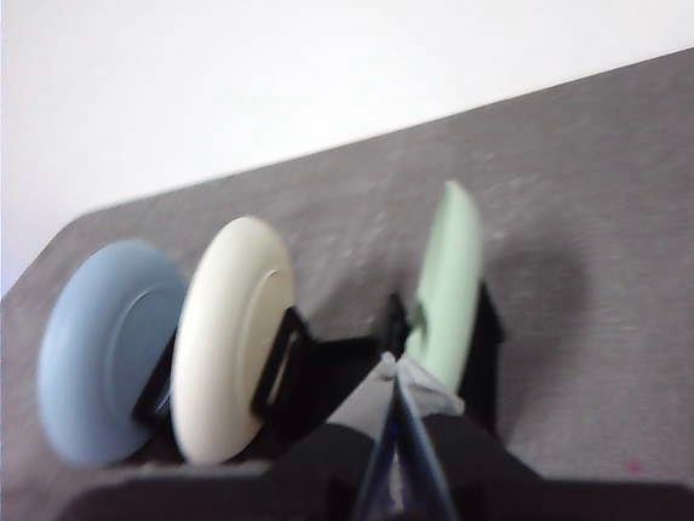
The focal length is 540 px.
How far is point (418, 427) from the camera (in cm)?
9.7
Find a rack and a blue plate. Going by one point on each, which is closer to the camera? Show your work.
Rack: at (351, 367), depth ≈ 51.0 cm
Blue plate: at (110, 347), depth ≈ 44.4 cm
Depths: 44.4 < 51.0
Closer: blue plate
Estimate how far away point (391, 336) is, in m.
0.449
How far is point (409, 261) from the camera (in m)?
0.590
